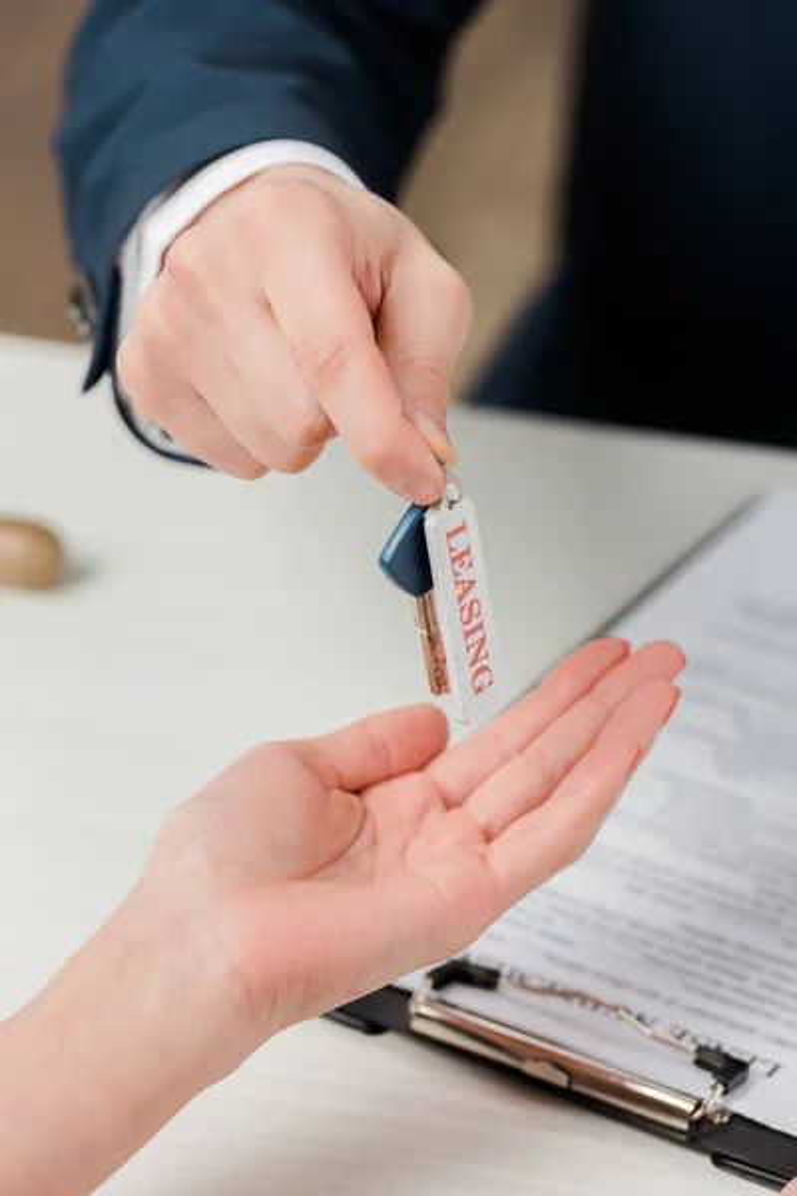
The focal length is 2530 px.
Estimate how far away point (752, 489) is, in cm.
117.1
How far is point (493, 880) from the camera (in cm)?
78.1
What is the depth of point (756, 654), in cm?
102.0
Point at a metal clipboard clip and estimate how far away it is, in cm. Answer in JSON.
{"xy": [564, 1059], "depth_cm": 79.2}
